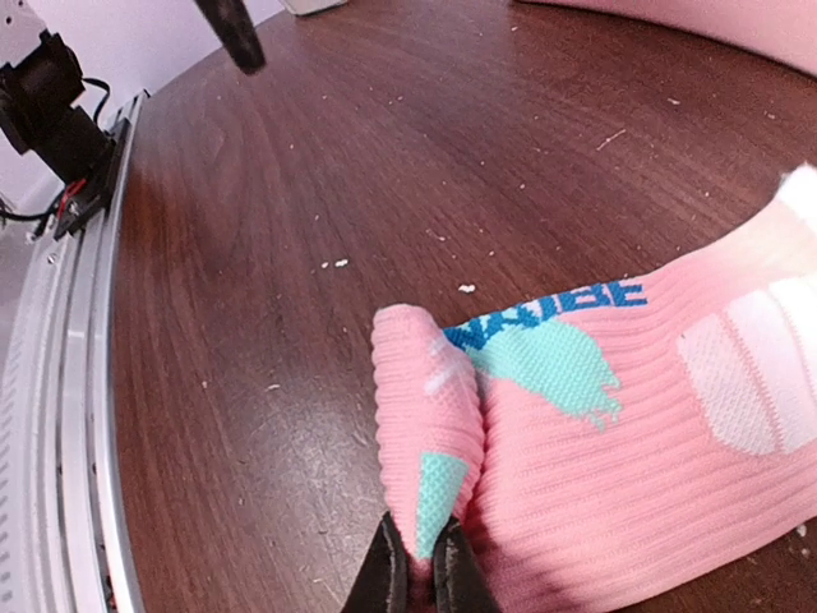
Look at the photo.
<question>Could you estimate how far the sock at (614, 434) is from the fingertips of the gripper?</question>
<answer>Estimated at 5.0 cm.</answer>
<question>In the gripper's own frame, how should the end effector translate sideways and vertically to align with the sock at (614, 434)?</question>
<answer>It's 4.4 cm to the right and 2.4 cm up.</answer>
